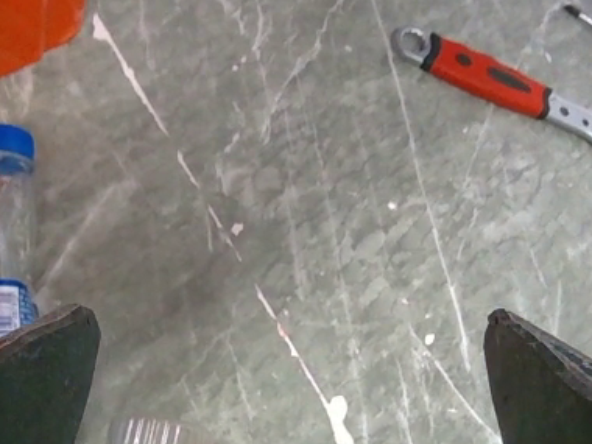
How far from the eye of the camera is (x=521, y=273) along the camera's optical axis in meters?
0.474

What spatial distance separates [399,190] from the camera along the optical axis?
1.550 feet

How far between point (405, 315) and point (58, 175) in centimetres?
23.2

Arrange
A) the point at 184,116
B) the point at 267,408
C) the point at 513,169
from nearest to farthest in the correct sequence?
the point at 267,408 → the point at 184,116 → the point at 513,169

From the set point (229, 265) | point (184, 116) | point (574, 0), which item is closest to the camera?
point (229, 265)

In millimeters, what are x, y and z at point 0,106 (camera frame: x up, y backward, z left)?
(69, -411, 178)

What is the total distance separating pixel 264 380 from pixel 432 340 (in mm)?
116

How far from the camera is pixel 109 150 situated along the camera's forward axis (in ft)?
1.381

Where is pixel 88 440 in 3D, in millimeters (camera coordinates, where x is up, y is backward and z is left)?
(-114, -350, 108)

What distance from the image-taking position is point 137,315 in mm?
384

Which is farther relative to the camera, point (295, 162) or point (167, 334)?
point (295, 162)

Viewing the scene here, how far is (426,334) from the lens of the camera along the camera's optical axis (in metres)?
0.433

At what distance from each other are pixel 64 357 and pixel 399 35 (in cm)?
44.9

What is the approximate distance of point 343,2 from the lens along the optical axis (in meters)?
0.530

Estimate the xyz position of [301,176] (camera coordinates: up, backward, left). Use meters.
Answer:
(0.030, -0.453, -0.004)

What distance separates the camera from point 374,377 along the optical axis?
410mm

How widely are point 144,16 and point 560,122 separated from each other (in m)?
0.330

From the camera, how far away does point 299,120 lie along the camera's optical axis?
1.548 ft

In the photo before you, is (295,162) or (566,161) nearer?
(295,162)

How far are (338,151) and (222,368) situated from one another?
0.174 m

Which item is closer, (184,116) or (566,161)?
(184,116)

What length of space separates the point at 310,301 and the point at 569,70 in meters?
0.330

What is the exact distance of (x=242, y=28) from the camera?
1.605 feet
